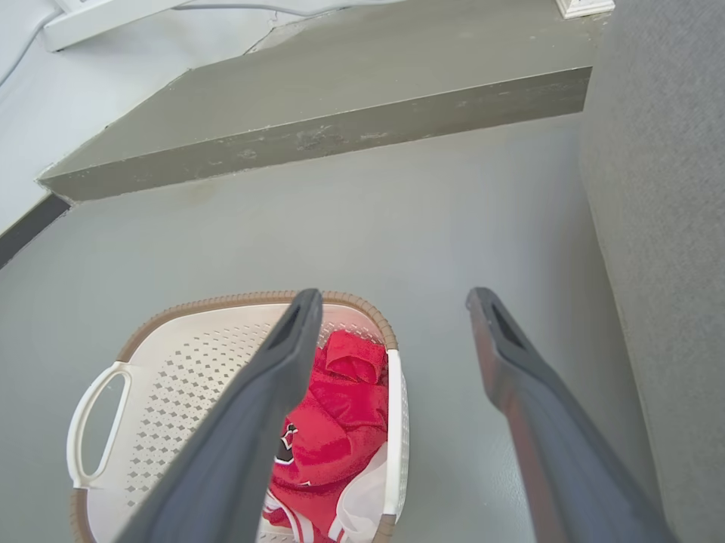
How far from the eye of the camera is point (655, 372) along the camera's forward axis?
0.23 meters

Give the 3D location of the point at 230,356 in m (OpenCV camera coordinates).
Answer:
(-0.155, 0.101, 0.446)

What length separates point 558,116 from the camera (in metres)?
0.54

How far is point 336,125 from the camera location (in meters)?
0.59

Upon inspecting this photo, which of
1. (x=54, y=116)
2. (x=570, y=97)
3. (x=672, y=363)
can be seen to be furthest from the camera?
(x=54, y=116)

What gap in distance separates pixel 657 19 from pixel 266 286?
49.9cm

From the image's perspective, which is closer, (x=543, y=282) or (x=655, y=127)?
(x=655, y=127)

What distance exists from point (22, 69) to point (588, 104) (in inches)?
34.33

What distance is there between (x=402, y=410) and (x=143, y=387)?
28.3cm

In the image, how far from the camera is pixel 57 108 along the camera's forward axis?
698 millimetres

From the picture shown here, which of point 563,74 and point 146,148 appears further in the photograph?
point 146,148

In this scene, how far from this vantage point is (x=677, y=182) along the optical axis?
19.4cm

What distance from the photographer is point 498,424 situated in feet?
1.22

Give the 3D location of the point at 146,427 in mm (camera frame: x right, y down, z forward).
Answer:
(-222, 162, 390)

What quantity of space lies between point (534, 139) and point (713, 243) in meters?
0.41

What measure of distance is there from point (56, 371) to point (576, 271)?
2.544 feet

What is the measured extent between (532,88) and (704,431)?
479 millimetres

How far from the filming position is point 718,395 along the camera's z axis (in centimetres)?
16.4

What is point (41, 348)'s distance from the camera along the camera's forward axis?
631 mm

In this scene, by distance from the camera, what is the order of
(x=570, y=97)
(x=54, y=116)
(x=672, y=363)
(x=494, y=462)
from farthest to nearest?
(x=54, y=116) > (x=570, y=97) > (x=494, y=462) > (x=672, y=363)

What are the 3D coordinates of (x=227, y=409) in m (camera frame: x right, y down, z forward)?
(-0.026, 0.027, 0.074)

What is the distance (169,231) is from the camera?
0.67 m

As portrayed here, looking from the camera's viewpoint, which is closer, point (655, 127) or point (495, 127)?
point (655, 127)
